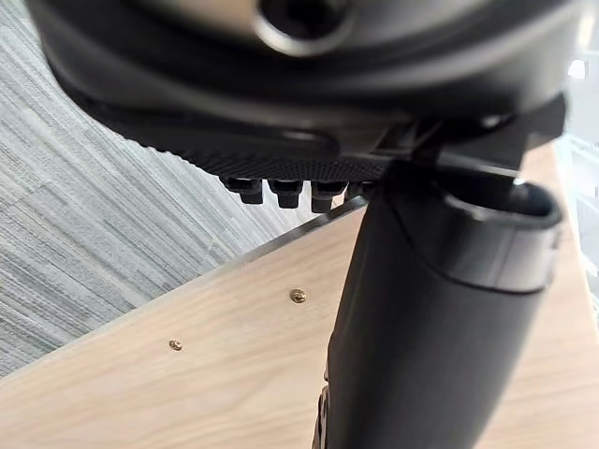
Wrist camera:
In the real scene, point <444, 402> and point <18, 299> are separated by 871 millimeters, point to point.
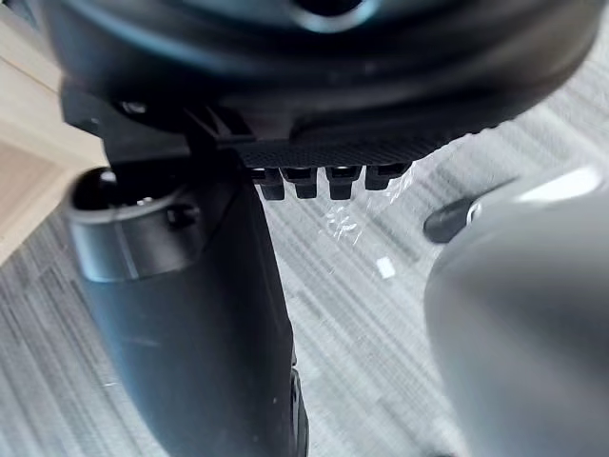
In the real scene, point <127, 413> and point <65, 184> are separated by 587 millimeters, point to point.
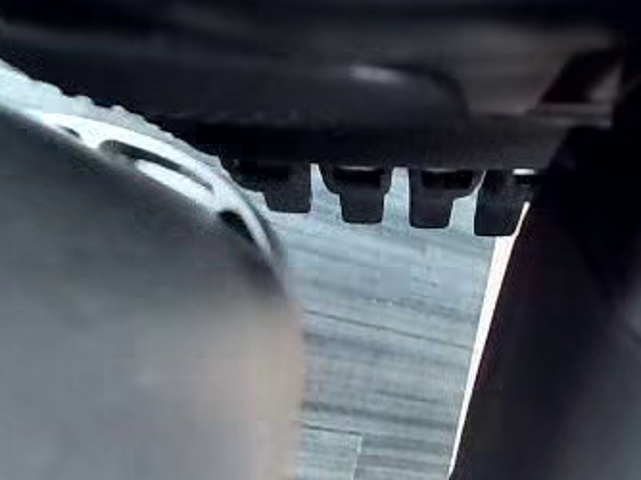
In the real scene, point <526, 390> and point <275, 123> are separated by 39 millimeters, point to point.
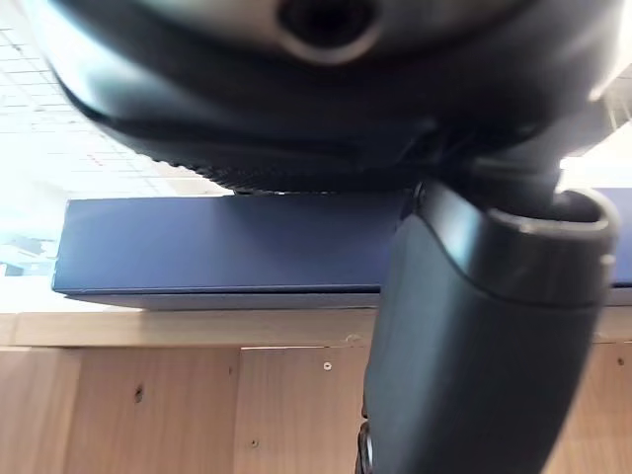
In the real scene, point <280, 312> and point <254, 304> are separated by 16 millimeters, point to point.
